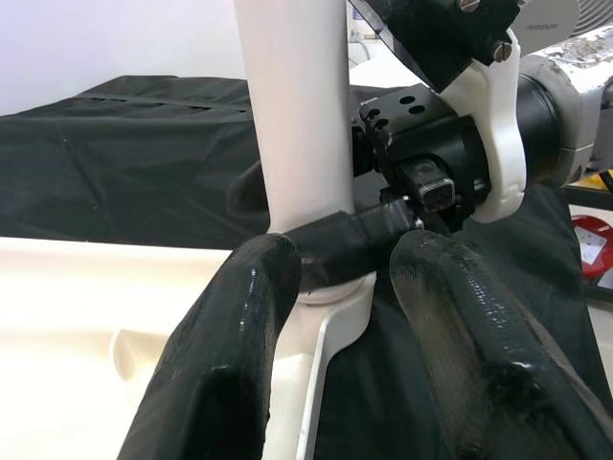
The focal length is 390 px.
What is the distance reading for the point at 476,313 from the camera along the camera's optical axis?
63 millimetres

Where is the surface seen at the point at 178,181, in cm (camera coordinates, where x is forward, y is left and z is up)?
(31.7, 10.7, 3.9)

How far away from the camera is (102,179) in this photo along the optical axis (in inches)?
12.80

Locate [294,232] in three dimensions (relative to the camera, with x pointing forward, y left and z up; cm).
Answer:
(14.1, 0.6, -0.1)

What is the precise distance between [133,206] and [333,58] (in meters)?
0.220

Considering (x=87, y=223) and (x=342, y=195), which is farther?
(x=87, y=223)

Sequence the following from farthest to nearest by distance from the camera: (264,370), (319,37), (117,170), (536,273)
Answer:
(117,170)
(536,273)
(319,37)
(264,370)

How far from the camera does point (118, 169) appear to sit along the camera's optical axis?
1.101ft

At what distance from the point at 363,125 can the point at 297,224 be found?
5.2 cm

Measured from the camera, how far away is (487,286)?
0.221ft

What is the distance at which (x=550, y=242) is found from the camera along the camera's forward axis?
9.98 inches

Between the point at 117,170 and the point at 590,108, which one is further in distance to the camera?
the point at 117,170

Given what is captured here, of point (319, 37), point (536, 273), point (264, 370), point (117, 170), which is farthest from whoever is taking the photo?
point (117, 170)

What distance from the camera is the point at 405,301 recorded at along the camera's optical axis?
91mm

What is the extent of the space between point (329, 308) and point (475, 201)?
0.249ft

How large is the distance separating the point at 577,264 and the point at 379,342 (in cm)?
13.5

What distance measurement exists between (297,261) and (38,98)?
1.884 feet

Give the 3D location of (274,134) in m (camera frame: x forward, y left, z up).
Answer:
(0.143, 0.013, 0.035)

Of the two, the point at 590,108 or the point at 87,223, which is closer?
the point at 590,108

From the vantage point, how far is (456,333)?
64mm

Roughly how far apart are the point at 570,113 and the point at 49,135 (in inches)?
16.30

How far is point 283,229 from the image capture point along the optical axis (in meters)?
0.161

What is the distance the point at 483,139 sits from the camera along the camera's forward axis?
14.4 cm
